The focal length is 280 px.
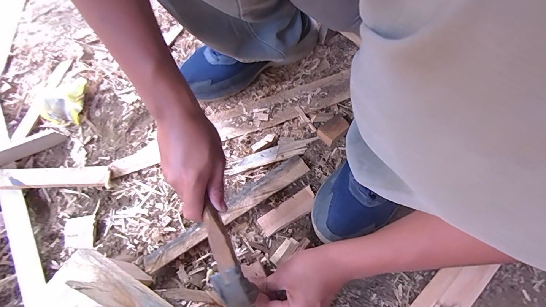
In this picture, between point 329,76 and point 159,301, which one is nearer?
point 159,301

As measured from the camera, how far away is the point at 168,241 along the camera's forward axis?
0.417m

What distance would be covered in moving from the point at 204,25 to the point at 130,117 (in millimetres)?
261

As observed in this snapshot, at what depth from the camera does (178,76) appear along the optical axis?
308 mm

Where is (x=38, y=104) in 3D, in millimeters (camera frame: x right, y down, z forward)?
(-417, -88, 489)

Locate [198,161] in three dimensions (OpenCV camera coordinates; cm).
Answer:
(-8.5, 0.9, 31.1)

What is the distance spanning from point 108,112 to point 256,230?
35.0 cm

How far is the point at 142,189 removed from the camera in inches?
17.93

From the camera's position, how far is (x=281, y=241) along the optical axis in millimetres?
428

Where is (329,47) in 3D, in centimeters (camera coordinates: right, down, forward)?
(12.0, -22.3, 57.9)

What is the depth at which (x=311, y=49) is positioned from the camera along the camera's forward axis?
0.564m

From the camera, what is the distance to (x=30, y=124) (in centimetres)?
48.6

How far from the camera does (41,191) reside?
44.9 cm

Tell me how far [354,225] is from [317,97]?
0.246m

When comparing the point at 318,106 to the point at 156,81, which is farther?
the point at 318,106

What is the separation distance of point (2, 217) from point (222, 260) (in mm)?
375

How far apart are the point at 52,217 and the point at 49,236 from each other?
28 millimetres

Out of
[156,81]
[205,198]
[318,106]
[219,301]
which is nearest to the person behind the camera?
[156,81]

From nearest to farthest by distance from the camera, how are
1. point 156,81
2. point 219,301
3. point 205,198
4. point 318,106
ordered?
point 156,81
point 205,198
point 219,301
point 318,106

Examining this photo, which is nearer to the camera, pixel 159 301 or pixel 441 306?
pixel 159 301

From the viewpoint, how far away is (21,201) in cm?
43.2

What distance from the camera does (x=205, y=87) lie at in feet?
1.602

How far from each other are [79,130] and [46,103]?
0.228 ft
